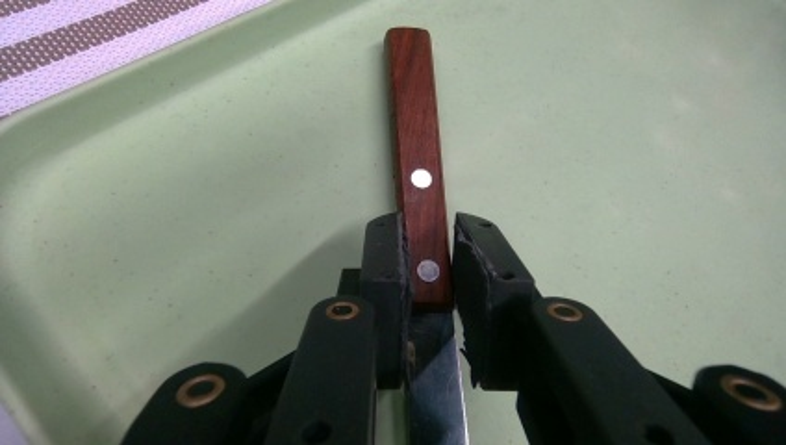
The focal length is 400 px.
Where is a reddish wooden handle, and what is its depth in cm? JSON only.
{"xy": [408, 41], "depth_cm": 12.9}
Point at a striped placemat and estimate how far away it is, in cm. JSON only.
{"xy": [69, 39], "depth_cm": 12.5}
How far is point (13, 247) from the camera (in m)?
0.10
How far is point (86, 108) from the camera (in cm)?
10.8
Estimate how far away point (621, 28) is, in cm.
18.8
